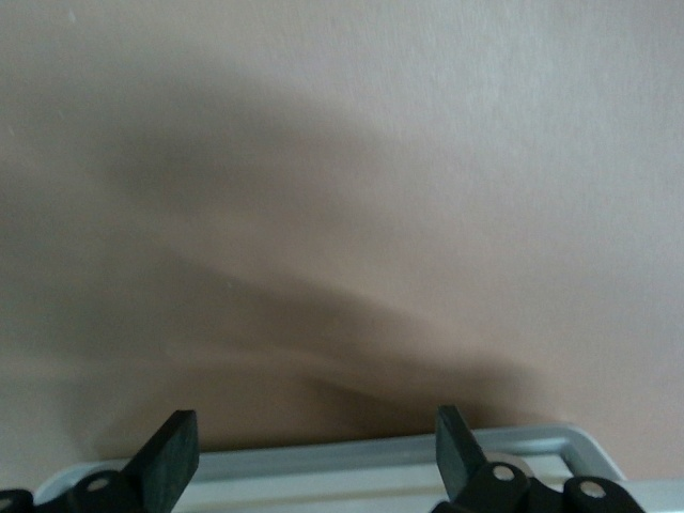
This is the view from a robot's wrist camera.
how far away is the point at (401, 215) from the camera in this shot
Report lengths in centimetres. Answer in JSON.
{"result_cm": 17.4}
How much deeper does the point at (200, 388) sit in the image than the point at (185, 424)? Report lengths in centimetres. Answer in JSON.
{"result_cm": 6.7}
Which is closest to the camera between the point at (337, 48) and the point at (236, 359)? Answer in JSON.
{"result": "point at (337, 48)"}
need distance the point at (440, 416) to the point at (401, 215)
Report lengths in centimetres. Answer in JSON.
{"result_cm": 8.0}
The point at (662, 216) or the point at (440, 416): which one is nearer the camera? Answer in JSON.
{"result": "point at (440, 416)"}
